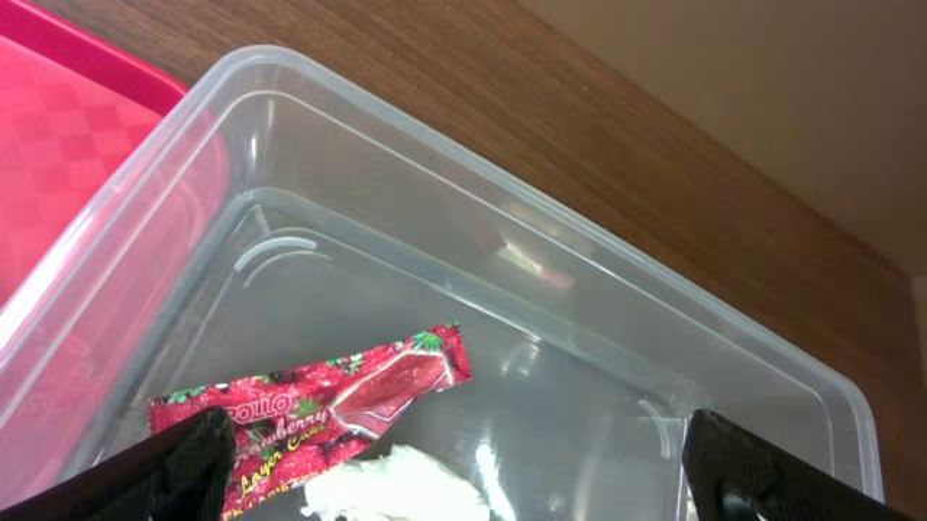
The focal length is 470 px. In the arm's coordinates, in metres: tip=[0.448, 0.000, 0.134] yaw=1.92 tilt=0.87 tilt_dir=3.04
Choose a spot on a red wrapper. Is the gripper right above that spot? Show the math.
Red wrapper: pixel (310, 411)
Going straight down, the gripper lands at: (333, 423)
Error right in the image ≈ -0.009 m
Error up in the image ≈ 0.004 m
Image right, in the arm's axes = (cos(yaw), sin(yaw)) = (cos(1.92), sin(1.92)) = (-0.342, 0.940)
Image up, in the arm's axes = (-sin(yaw), cos(yaw)) = (-0.940, -0.342)
Move = error right · image right + error up · image up = -0.009 · (-0.342, 0.940) + 0.004 · (-0.940, -0.342) = (-0.001, -0.010) m
Goal = tip + move = (0.448, 0.000) + (-0.001, -0.010) = (0.447, -0.010) m
Length of the move = √((-0.001)² + (-0.010)²) = 0.010 m
Lined up (within 0.02 m)? 0.010 < 0.02, so yes
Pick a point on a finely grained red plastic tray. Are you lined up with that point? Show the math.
Finely grained red plastic tray: pixel (89, 99)
Going straight down, the gripper lands at: (333, 423)
Error right in the image ≈ -0.114 m
Error up in the image ≈ 0.134 m
Image right, in the arm's axes = (cos(yaw), sin(yaw)) = (cos(1.92), sin(1.92)) = (-0.342, 0.940)
Image up, in the arm's axes = (-sin(yaw), cos(yaw)) = (-0.940, -0.342)
Move = error right · image right + error up · image up = -0.114 · (-0.342, 0.940) + 0.134 · (-0.940, -0.342) = (-0.087, -0.153) m
Goal = tip + move = (0.448, 0.000) + (-0.087, -0.153) = (0.361, -0.153) m
Length of the move = √((-0.087)² + (-0.153)²) = 0.176 m
Lined up (within 0.02 m)? 0.176 ≥ 0.02, so no
